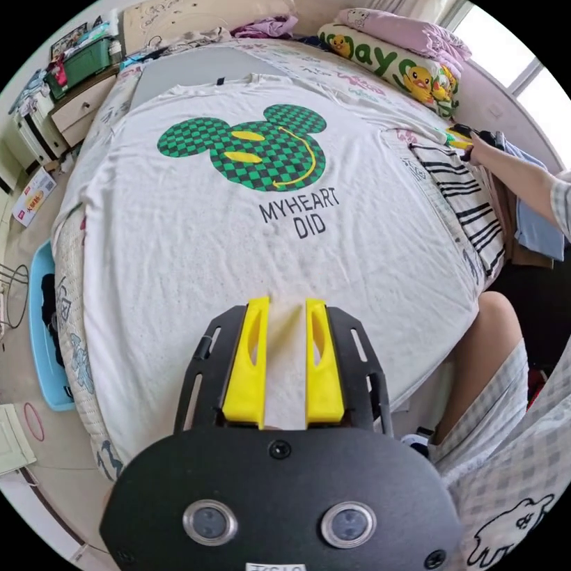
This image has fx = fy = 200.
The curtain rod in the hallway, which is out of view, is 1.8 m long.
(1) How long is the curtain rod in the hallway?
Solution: The curtain rod in the hallway is 1.8 m long.
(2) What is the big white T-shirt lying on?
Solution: On the bed
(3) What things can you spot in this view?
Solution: Gripper, T-shirt, bed, folded bedding, striped garment, blue tub, green bin, drawers, window, person
(4) Hey, which is nearer the camera, pixel (272, 170) or the point at (227, 234)? Tell me briefly.
Solution: I'd say the point at (227, 234).
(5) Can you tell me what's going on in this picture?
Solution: A black and yellow gripper is held over a white printed T-shirt spread out on a bed, with a person at the right and more clothes and bedding around.
